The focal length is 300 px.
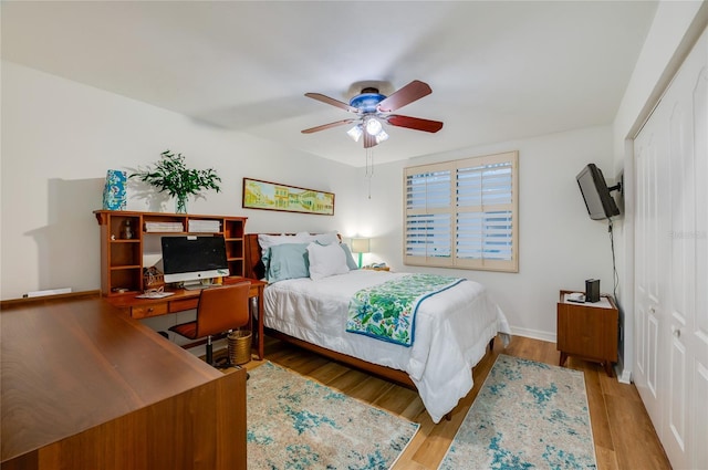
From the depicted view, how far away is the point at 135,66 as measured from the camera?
2.19 meters

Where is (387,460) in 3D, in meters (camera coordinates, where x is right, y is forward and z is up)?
(0.19, 1.73, -1.29)

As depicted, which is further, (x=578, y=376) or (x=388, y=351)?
(x=578, y=376)

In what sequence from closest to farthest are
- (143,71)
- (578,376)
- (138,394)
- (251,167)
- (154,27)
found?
(138,394), (154,27), (143,71), (578,376), (251,167)

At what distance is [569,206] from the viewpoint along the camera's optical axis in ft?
11.5

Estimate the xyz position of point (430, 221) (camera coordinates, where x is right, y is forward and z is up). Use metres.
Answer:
(1.15, 4.49, 0.20)

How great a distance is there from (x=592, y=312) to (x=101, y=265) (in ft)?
14.1

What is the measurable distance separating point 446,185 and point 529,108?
62.7 inches

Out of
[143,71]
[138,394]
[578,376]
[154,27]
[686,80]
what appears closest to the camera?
[138,394]

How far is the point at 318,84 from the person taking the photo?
2377 millimetres

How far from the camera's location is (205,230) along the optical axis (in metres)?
3.00

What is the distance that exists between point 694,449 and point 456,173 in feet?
11.2

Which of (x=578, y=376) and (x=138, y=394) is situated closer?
(x=138, y=394)

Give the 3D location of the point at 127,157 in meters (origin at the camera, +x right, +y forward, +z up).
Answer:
(-2.02, 2.69, 0.69)

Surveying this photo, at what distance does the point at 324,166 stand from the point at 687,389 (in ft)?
13.9

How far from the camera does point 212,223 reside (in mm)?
3076

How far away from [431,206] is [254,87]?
9.56 ft

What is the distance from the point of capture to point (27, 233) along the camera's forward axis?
2.21 metres

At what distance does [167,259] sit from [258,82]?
1.67m

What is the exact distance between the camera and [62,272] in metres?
2.37

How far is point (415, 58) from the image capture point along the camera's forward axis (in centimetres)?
202

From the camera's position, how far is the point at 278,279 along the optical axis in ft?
10.8
